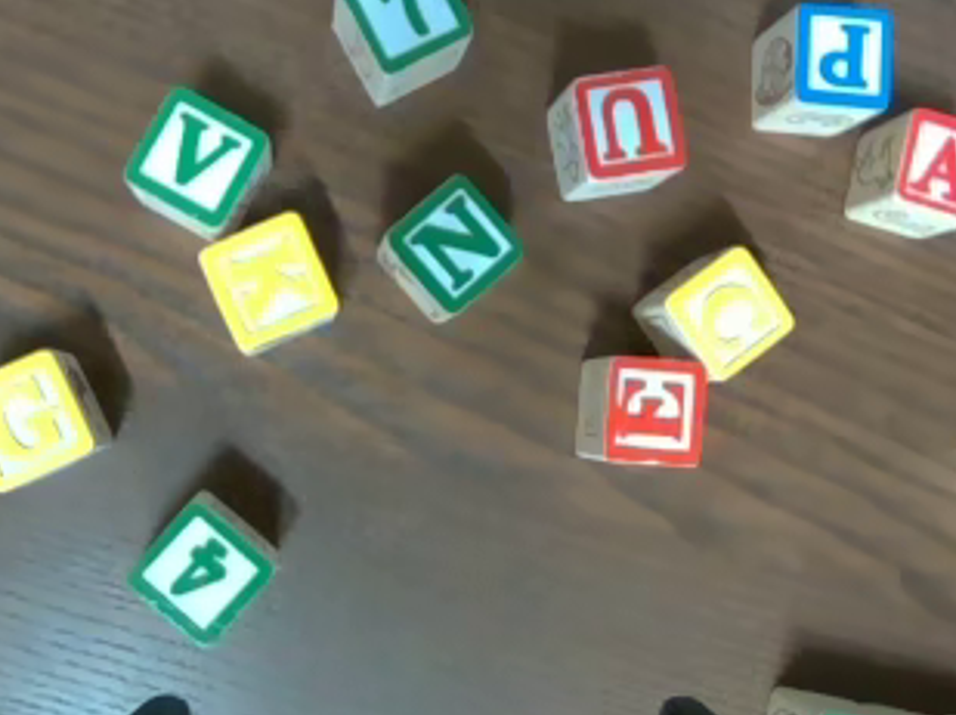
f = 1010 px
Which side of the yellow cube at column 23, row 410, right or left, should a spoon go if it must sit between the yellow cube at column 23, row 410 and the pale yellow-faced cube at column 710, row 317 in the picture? Right.
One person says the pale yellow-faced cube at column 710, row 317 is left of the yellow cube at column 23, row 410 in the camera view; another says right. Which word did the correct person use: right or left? Right.
